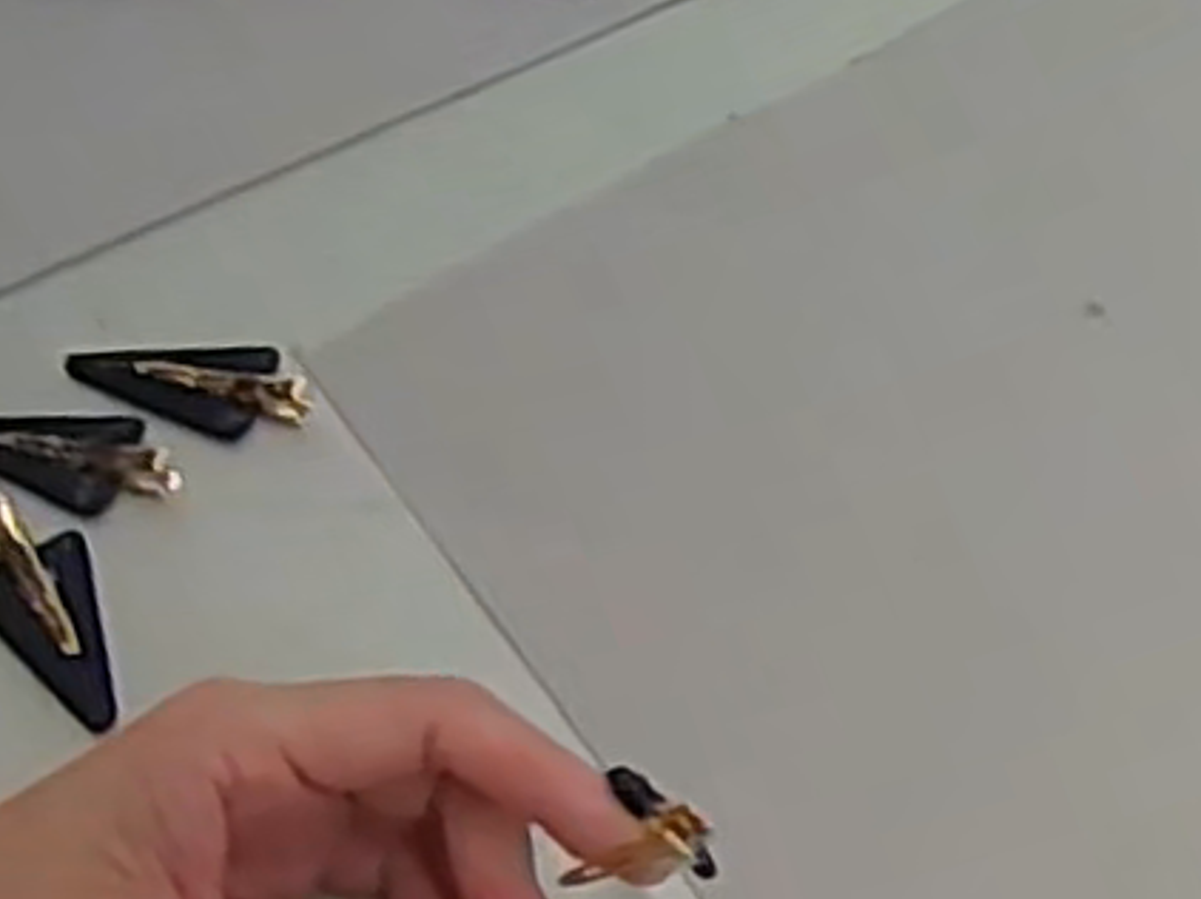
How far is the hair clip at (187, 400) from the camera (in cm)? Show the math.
Edges: (79, 383), (295, 375)
Real span ≈ 5.3 cm
Span in the image = √((295 - 79)² + (383 - 375)²) = 216 px
Focal length ≈ 1830 px
Distance = focal length · real span / span in the image = 1830 · 5.3 / 216 = 44.9 cm
